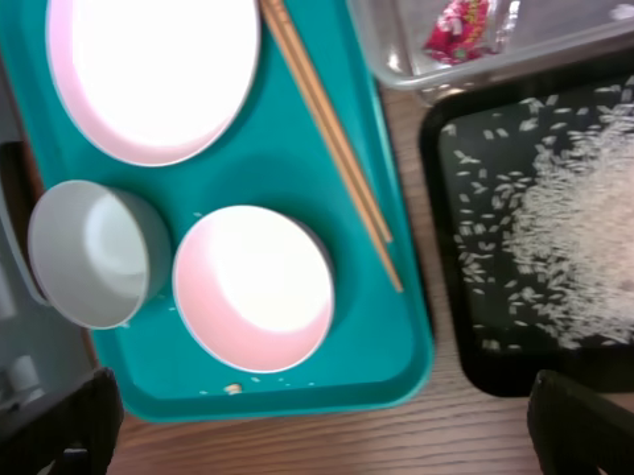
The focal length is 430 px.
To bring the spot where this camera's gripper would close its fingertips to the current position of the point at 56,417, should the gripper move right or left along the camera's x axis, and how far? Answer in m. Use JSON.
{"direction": "left", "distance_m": 0.046}

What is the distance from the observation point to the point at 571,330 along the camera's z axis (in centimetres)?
27.4

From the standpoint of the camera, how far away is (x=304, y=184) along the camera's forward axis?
1.035 feet

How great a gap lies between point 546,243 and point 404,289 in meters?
0.096

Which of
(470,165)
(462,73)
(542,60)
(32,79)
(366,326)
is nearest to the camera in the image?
(462,73)

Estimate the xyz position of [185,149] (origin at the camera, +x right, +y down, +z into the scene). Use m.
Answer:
(-0.102, -0.068, 0.333)

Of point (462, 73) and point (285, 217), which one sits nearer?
point (462, 73)

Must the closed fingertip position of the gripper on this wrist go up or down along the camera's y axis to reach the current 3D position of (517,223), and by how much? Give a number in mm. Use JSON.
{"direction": "up", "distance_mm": 43}

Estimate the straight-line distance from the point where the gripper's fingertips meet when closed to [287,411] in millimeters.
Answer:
271

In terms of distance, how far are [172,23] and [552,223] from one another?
306 mm

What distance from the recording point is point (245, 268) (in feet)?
1.116

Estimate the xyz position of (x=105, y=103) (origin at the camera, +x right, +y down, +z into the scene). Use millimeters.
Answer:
(-175, -111, 355)

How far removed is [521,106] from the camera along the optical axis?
260mm

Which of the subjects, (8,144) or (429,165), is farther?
(8,144)

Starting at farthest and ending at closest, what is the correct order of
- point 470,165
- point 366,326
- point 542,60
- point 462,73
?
point 366,326, point 470,165, point 542,60, point 462,73

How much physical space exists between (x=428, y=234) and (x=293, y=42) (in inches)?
6.35

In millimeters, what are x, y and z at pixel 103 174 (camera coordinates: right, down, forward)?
(-185, -54, 373)

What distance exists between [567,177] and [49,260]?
15.59 inches

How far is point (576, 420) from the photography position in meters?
0.077

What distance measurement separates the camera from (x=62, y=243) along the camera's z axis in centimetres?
37.0

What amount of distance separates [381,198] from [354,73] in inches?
3.42

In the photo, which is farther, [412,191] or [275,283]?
[275,283]

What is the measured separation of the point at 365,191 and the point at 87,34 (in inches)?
10.33

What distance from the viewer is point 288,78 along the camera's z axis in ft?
1.001

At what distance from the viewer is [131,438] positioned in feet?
1.403

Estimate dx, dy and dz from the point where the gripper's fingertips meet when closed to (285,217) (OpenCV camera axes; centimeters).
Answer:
(-2.2, -4.8, 19.4)

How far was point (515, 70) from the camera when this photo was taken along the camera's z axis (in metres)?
0.253
